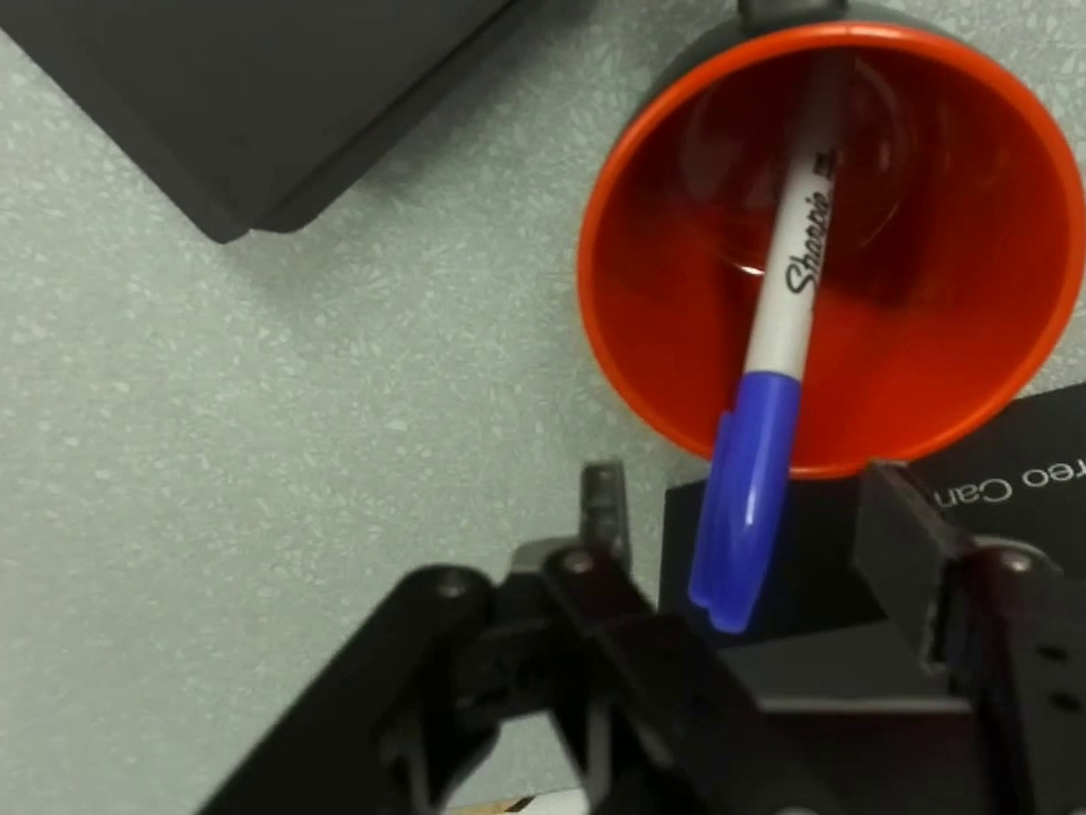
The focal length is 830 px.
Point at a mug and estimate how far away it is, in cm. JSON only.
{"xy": [958, 228], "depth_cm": 17.9}
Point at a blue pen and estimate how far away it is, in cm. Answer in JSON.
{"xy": [747, 485], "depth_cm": 15.7}
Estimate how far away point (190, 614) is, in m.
0.37
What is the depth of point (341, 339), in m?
0.28
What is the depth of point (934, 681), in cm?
21.5
